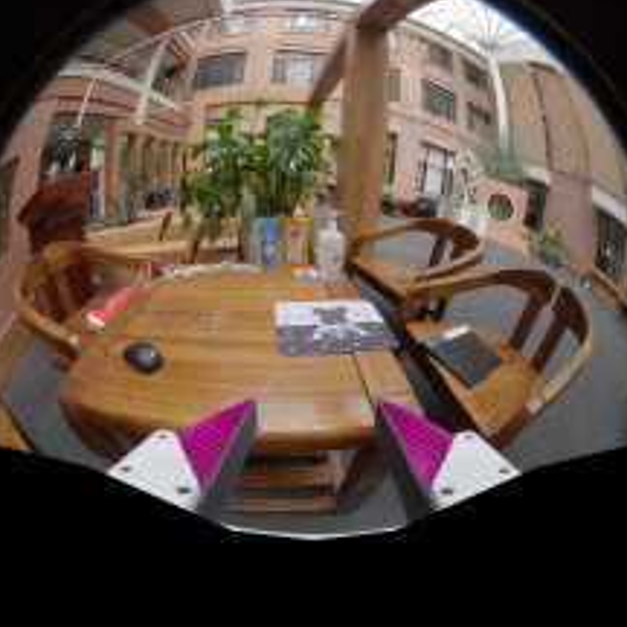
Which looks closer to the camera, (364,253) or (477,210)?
(364,253)

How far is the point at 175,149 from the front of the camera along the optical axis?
5.63m

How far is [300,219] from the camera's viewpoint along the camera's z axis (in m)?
0.77

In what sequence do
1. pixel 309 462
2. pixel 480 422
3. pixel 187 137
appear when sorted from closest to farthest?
1. pixel 480 422
2. pixel 309 462
3. pixel 187 137

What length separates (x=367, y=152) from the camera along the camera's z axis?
157.9 centimetres

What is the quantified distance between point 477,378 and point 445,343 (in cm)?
17.2

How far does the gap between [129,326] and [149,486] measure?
1.875 feet

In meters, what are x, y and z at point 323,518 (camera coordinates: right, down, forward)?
(0.033, 0.666, 0.619)

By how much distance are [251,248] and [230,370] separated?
943mm

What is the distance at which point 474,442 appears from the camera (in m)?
0.09

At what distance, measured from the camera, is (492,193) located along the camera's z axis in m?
5.73

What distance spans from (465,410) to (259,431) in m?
0.54

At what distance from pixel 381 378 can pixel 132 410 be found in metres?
0.42

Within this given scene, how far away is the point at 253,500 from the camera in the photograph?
1.900 ft

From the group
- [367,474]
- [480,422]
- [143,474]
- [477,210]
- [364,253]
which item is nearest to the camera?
[143,474]

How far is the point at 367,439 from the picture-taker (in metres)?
0.34

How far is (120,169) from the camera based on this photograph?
3786 mm

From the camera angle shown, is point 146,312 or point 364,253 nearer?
point 146,312

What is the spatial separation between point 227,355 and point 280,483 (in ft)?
1.66

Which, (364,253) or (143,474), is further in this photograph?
(364,253)

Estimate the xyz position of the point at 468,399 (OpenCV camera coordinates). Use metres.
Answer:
(0.429, 0.239, 0.577)

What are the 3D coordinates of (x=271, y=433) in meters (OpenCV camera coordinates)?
(-0.057, 0.165, 0.317)

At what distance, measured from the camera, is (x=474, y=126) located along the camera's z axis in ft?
16.75
